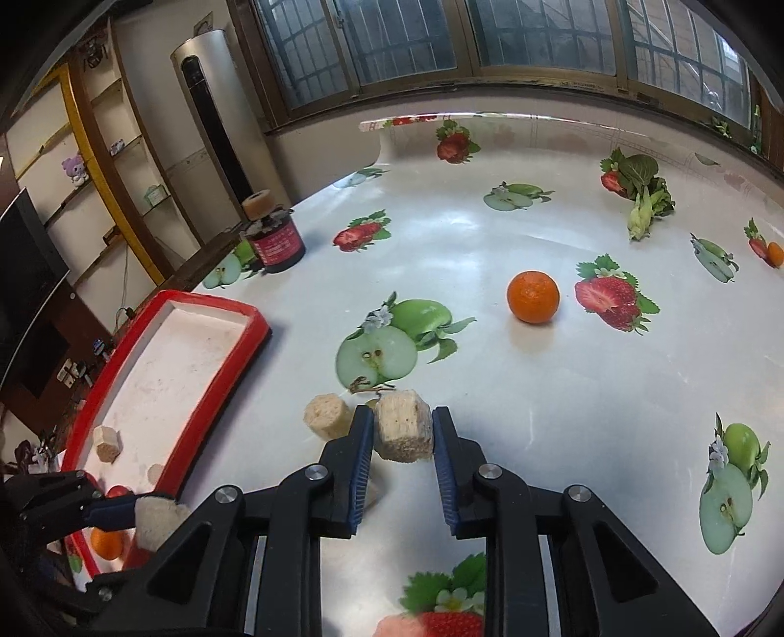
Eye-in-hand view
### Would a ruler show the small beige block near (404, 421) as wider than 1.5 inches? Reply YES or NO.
NO

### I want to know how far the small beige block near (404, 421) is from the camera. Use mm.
112 millimetres

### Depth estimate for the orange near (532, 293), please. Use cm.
17.8 centimetres

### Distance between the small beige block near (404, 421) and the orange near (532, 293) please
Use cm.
12.1 centimetres

